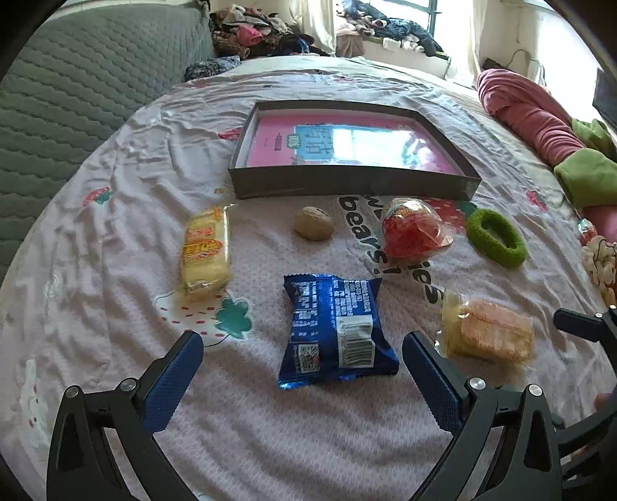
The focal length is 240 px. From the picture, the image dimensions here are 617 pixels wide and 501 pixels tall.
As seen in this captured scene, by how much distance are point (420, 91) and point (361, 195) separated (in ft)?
2.17

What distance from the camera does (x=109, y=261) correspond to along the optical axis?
184 millimetres

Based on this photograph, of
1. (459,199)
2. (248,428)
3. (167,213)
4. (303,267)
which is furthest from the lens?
(459,199)

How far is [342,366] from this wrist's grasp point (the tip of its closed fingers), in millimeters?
33

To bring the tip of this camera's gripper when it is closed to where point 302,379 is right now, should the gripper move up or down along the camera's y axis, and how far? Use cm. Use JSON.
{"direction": "down", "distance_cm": 3.4}

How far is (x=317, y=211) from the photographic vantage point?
20.6cm

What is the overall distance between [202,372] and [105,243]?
0.633ft

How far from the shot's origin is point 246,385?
0.432ft

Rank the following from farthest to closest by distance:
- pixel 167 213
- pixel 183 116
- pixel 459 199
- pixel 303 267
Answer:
pixel 183 116 → pixel 459 199 → pixel 167 213 → pixel 303 267

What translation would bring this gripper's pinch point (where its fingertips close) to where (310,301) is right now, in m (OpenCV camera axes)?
(0.004, -0.011, 0.018)

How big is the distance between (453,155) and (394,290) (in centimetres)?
26.4

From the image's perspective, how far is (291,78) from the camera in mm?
551

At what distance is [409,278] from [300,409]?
5.01 inches

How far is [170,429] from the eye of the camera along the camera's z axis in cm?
10.7

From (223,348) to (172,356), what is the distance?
58 millimetres

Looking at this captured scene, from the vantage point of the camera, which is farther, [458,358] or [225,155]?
[225,155]

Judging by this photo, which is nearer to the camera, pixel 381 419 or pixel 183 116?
pixel 381 419

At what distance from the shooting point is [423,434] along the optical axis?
10.5cm

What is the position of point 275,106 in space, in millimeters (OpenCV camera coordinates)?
(-52, -281, 355)

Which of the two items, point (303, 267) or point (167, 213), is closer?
point (303, 267)

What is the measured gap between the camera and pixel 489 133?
403mm

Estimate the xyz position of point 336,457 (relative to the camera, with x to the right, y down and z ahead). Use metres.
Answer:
(0.018, 0.111, 0.103)

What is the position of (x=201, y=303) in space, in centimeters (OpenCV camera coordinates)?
(-7.9, 3.0, 16.9)

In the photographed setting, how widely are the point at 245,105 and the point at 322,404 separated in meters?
0.51

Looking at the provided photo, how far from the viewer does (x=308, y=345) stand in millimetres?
132

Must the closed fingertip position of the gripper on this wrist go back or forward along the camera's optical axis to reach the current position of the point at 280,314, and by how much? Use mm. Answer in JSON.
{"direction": "forward", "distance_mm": 34}

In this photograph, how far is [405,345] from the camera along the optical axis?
0.11m
